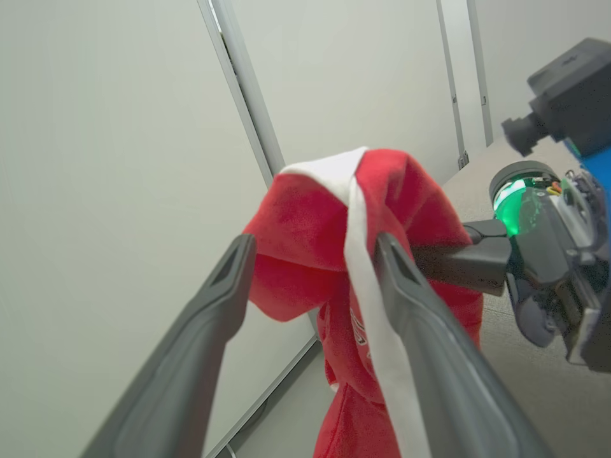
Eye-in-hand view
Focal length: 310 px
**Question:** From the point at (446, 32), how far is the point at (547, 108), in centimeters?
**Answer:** Around 140.2 centimeters.

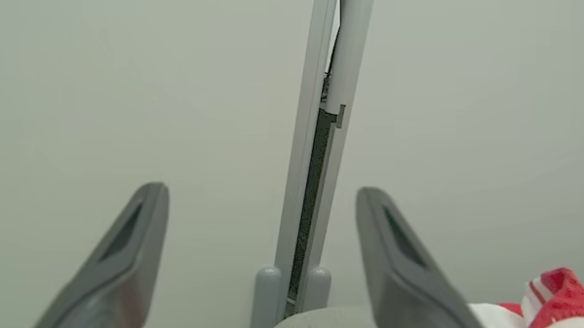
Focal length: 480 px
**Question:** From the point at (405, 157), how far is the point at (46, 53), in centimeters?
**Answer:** Around 50.5 centimeters.

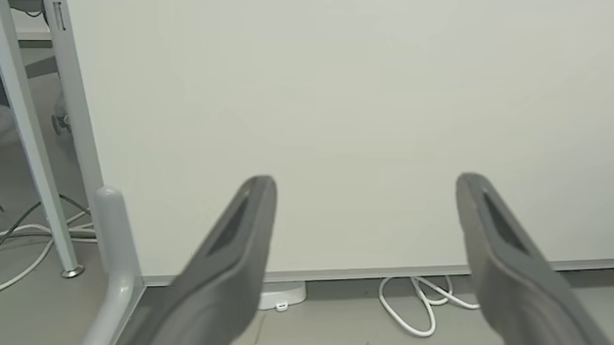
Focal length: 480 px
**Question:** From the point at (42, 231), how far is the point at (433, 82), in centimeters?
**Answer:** Around 93.5 centimeters.

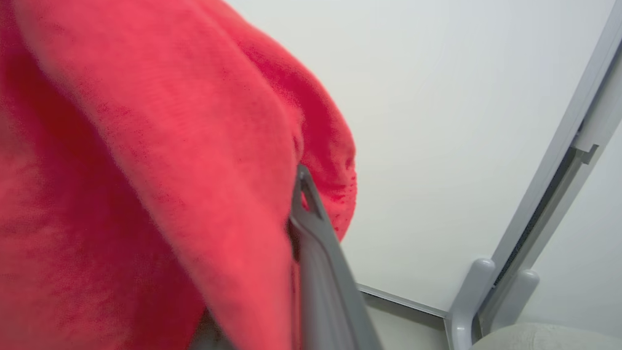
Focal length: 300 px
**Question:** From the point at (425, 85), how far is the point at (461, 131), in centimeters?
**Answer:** Around 10.1 centimeters.

